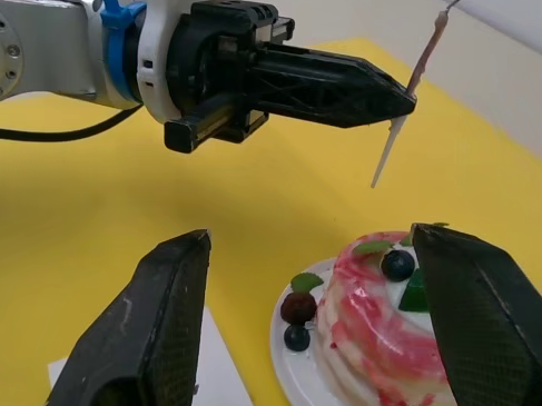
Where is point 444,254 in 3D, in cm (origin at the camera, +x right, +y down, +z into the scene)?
(3.4, 1.0, 8.7)

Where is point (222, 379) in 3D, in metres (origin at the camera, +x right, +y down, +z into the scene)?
(-0.025, 0.090, 0.223)

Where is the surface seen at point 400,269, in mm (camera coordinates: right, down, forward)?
(56, 29, 189)

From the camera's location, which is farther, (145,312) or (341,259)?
(341,259)

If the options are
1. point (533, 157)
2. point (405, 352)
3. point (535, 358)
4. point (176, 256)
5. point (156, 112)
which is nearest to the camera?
point (535, 358)

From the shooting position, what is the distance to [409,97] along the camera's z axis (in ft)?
0.61

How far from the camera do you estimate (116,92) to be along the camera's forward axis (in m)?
0.22

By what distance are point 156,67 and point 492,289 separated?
0.17 metres

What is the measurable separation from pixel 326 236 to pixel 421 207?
3.47 inches

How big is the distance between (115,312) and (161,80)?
150 mm

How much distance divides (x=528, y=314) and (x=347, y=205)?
26.9 cm

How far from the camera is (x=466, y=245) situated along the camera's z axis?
0.08 meters

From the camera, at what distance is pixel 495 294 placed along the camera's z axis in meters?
0.07

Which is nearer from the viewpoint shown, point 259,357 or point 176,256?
point 176,256

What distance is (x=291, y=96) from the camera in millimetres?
194

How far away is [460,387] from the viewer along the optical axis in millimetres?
81

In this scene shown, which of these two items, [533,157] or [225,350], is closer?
[225,350]

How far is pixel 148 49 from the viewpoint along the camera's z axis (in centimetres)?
19.1

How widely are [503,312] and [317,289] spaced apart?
7.54 inches

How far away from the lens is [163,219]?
11.76 inches

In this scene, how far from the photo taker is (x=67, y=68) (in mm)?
218

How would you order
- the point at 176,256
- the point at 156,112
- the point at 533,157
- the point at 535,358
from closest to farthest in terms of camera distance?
the point at 535,358 → the point at 176,256 → the point at 156,112 → the point at 533,157

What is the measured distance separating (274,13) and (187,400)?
18.3 centimetres
